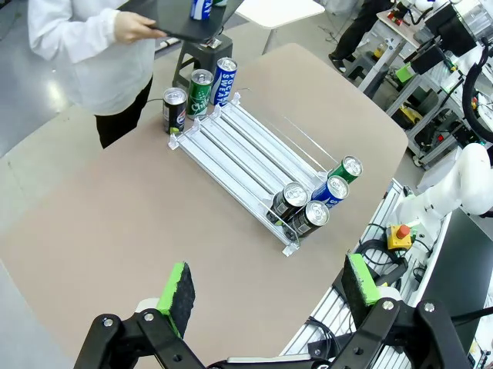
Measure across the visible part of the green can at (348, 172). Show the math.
Physical span ≈ 4.6 cm
Edges: (340, 164), (355, 179)
Span in the image = √((355 − 340)² + (179 − 164)²) = 21 px
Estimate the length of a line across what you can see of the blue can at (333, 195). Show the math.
Physical span ≈ 4.8 cm
Edges: (323, 184), (339, 202)
Span in the image = √((339 − 323)² + (202 − 184)²) = 24 px
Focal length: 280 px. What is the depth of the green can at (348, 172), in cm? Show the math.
Depth = focal length × physical span ÷ span in the image = 280 × 4.6 ÷ 21 = 61.3 cm
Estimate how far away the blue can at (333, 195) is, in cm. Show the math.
Depth = focal length × physical span ÷ span in the image = 280 × 4.8 ÷ 24 = 56.0 cm
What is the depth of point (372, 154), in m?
0.82
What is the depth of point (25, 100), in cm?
148.5
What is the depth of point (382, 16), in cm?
125.6
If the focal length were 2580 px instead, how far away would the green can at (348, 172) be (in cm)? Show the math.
Depth = focal length × physical span ÷ span in the image = 2580 × 4.6 ÷ 21 = 565.1 cm
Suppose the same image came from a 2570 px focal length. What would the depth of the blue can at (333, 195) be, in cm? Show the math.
Depth = focal length × physical span ÷ span in the image = 2570 × 4.8 ÷ 24 = 514.0 cm
